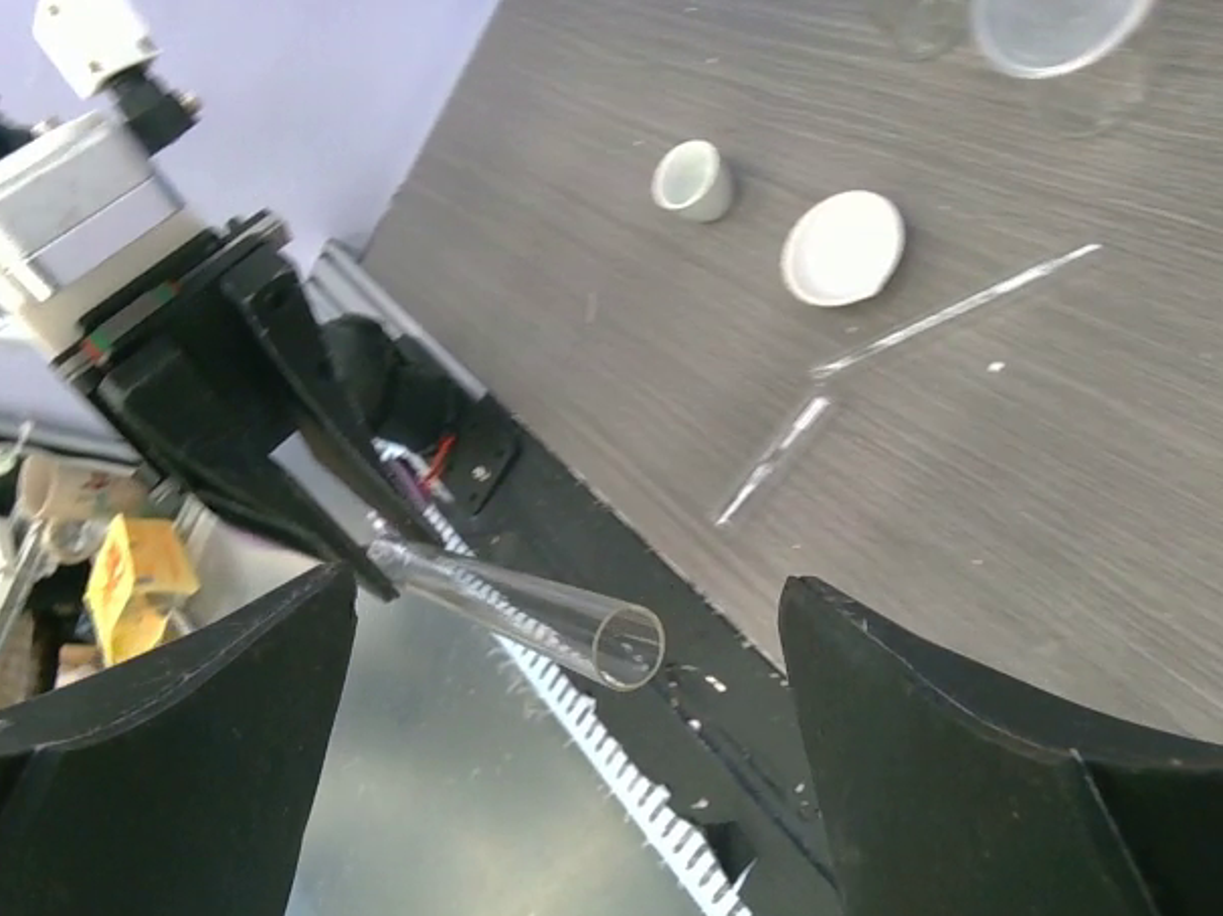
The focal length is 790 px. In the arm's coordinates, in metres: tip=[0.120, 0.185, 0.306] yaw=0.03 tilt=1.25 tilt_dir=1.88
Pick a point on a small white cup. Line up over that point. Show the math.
Small white cup: pixel (690, 180)
Going straight down, the gripper lands at: (982, 657)
Offset right in the image ≈ -0.131 m
Offset up in the image ≈ 0.303 m
Image right, in the arm's axes = (cos(yaw), sin(yaw)) = (cos(0.03), sin(0.03)) = (1.000, 0.030)
Image up, in the arm's axes = (-sin(yaw), cos(yaw)) = (-0.030, 1.000)
Move = offset right × image right + offset up × image up = -0.131 × (1.000, 0.030) + 0.303 × (-0.030, 1.000) = (-0.140, 0.299) m
Goal = tip + move = (0.120, 0.185) + (-0.140, 0.299) = (-0.020, 0.484) m
Distance to move = √((-0.140)² + 0.299²) = 0.330 m
Lined up already (within 0.02 m)? 0.330 ≥ 0.02, so no
